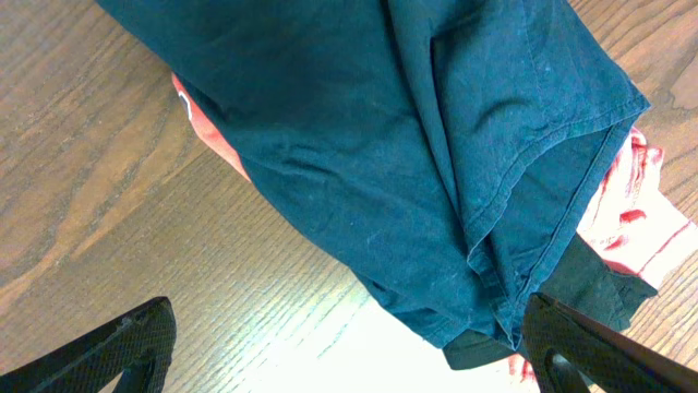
axial distance tip to the navy cloth garment at x=425, y=119 = 14 centimetres.
lateral gap to the navy cloth garment at x=425, y=119 = Right by 5 centimetres.
